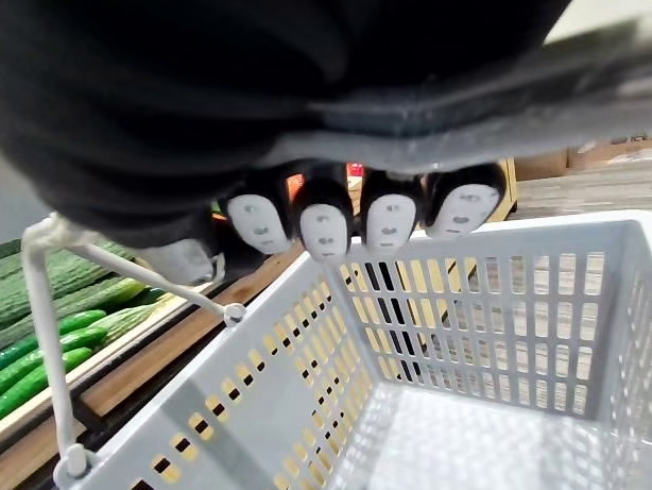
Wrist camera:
pixel <189, 378> camera range: 194 mm
3D dist pixel <305, 470> to the basket at <468, 342>: 181 mm
the basket at <468, 342> camera distance: 285 mm
pixel <127, 439>-pixel <290, 368> closer to camera: Pixel <127, 439>
further back: pixel <405, 365> or pixel <305, 470>: Pixel <405, 365>
farther item, pixel <178, 453> vs pixel <249, 310>: Pixel <249, 310>
